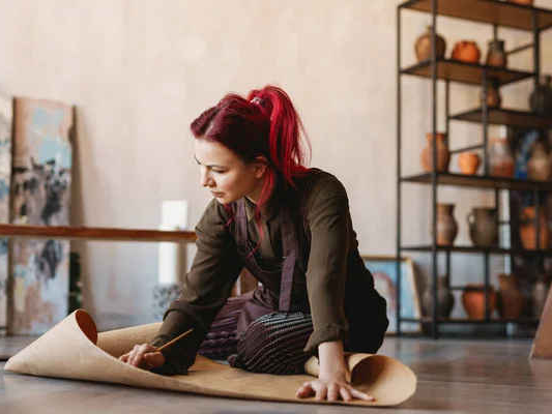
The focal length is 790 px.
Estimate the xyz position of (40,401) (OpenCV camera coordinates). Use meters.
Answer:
(-0.46, 0.38, 1.54)

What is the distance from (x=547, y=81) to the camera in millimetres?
5071

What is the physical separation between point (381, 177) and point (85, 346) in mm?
3458

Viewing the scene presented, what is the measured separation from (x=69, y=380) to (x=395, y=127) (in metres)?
3.55

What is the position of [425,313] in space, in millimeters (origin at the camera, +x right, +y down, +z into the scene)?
(932, 663, 4914)

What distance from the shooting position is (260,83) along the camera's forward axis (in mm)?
4700

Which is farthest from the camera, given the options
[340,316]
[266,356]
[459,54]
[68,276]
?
[459,54]

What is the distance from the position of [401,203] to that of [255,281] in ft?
6.79

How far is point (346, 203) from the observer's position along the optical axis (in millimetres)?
1814

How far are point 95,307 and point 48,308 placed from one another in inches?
11.2

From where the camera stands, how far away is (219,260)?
2038mm

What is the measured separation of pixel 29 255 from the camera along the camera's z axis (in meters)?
4.00

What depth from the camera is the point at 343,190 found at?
6.00 ft

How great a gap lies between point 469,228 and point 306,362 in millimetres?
3111

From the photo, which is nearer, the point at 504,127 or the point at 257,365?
the point at 257,365

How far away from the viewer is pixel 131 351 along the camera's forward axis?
6.46 ft

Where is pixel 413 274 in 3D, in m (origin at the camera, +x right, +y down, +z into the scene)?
(0.87, 0.43, 4.94)

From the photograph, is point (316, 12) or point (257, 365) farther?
point (316, 12)

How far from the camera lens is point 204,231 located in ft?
6.71

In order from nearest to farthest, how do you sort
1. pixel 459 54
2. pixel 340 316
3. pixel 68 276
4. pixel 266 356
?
pixel 340 316
pixel 266 356
pixel 68 276
pixel 459 54

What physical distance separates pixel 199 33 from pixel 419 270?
2027 mm

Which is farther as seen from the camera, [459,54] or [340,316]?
[459,54]

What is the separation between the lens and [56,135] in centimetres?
414
